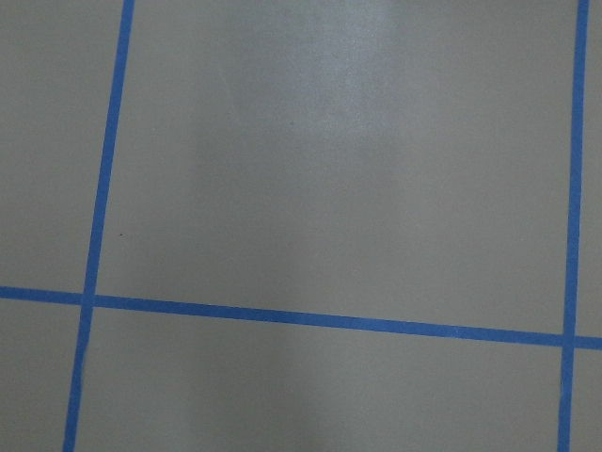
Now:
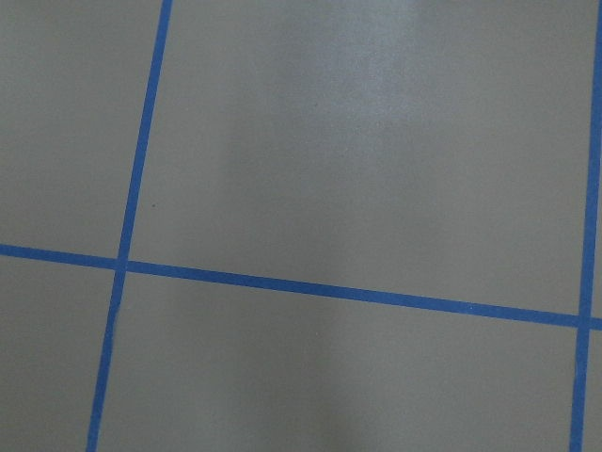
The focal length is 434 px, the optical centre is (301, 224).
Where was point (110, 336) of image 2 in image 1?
[79, 377]
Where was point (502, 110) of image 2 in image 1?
[484, 126]
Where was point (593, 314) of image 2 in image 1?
[577, 333]
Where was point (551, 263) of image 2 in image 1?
[536, 282]
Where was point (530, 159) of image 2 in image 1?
[512, 176]
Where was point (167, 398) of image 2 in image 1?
[144, 440]
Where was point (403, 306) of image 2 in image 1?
[388, 332]
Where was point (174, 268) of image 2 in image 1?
[146, 301]
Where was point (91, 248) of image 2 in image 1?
[54, 282]
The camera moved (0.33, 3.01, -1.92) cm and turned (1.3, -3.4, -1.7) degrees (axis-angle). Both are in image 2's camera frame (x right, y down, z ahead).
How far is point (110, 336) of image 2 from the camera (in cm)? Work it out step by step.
Match in image 1: (79, 377)
Lens distortion: small
Without the rotation = (79, 377) rotated by (-1.3, 3.4, 1.7) degrees = (105, 377)
Parallax in y = 377 - 336 = 41 px
Pixels from centre = 377 - 224 = 153 px
Depth = (focal length * move down - pixels from centre * move ahead) / parallax = (434 * 3.01 - 153 * (-1.92)) / 41 = (1306.34 - (-293.76)) / 41 = 1600.1 / 41 = 39.0 cm
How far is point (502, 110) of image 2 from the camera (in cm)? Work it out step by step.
Match in image 1: (484, 126)
Lens distortion: small
Without the rotation = (484, 126) rotated by (-1.3, 3.4, 1.7) degrees = (517, 140)
Parallax in y = 140 - 110 = 30 px
Pixels from centre = 140 - 224 = -84 px
Depth = (focal length * move down - pixels from centre * move ahead) / parallax = (434 * 3.01 - (-84) * (-1.92)) / 30 = (1306.34 - 161.28) / 30 = 1145.06 / 30 = 38.2 cm
